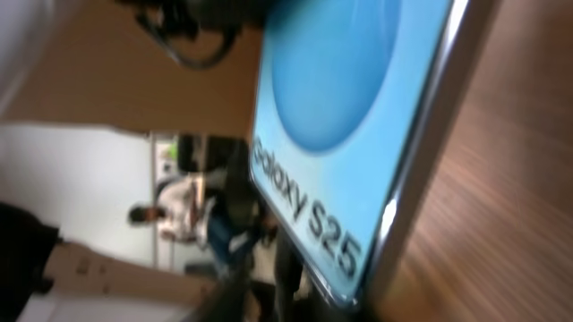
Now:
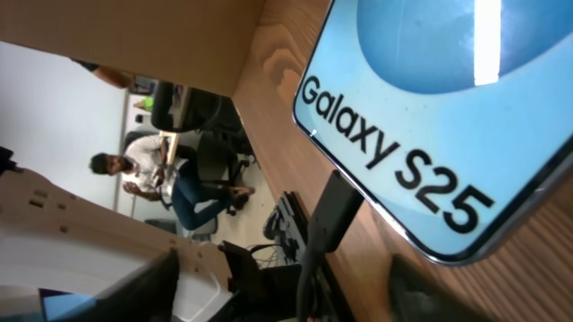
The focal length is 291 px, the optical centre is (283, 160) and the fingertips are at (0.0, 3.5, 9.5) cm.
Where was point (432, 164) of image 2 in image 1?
[326, 214]
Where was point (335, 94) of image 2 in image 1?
[270, 155]
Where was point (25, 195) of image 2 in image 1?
[72, 265]
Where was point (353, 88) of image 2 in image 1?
[279, 149]
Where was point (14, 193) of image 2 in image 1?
[63, 265]
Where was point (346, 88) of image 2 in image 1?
[275, 150]
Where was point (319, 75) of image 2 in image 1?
[260, 138]
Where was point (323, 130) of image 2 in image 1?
[268, 185]
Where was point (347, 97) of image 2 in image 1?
[276, 157]
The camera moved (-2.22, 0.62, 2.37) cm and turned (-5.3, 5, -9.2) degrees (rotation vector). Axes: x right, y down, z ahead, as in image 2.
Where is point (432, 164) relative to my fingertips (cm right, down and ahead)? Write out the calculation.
In image 1: (326, 214)
Lens distortion: small
Without the rotation = (326, 214) rotated by (5.3, -5, 9.2) degrees = (293, 190)
Parallax in x = 293 - 432 = -139 px
Pixels from centre = 293 - 283 = 10 px
Depth = (focal length * move right - pixels from centre * move ahead) / parallax = (291 * (-2.22) - 10 * 2.37) / (-139) = (-646.02 - 23.7) / (-139) = -669.72 / (-139) = 4.8 cm
Right of the camera = (x - centre x) * depth / focal length = (432 - 283) * 4.8 / 291 = 2.5 cm
Down from the camera = (y - centre y) * depth / focal length = (164 - 160) * 4.8 / 291 = 0.1 cm
Offset = (right, down, depth) - fingertips = (2.5, 0.1, 4.8) - (0.0, 3.5, 9.5) = (2.5, -3.4, -4.7) cm
Would closing now pinch that exact spot? no
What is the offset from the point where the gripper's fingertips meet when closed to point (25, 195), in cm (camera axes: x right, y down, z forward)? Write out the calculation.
In image 1: (72, 265)
Lens distortion: small
Without the rotation = (72, 265) rotated by (5.3, -5, 9.2) degrees = (23, 204)
Parallax in y = 204 - 195 = 9 px, too small to triangulate
Estimated depth: about 18.1 cm
Right of the camera: about -16.3 cm
Down from the camera: about 2.2 cm
Offset = (right, down, depth) - fingertips = (-16.3, 2.2, 18.1) - (0.0, 3.5, 9.5) = (-16.3, -1.3, 8.6) cm
Would closing now pinch that exact spot? no
